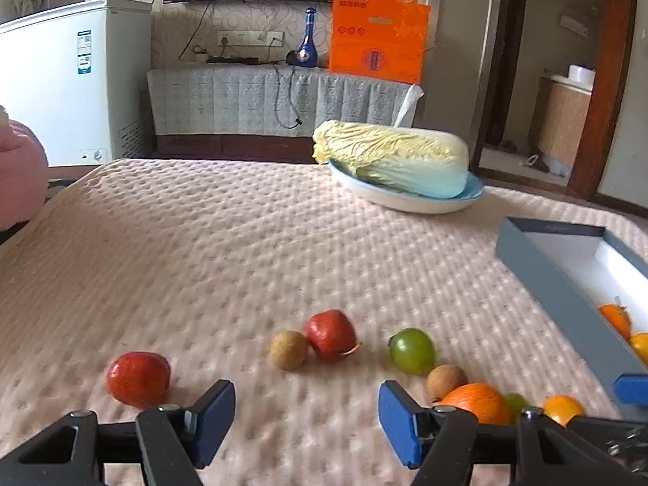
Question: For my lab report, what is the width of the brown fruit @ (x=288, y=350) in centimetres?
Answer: 2.3 centimetres.

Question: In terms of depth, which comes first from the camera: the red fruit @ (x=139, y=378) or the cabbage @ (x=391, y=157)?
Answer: The red fruit.

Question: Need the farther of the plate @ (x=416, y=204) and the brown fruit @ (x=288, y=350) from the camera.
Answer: The plate.

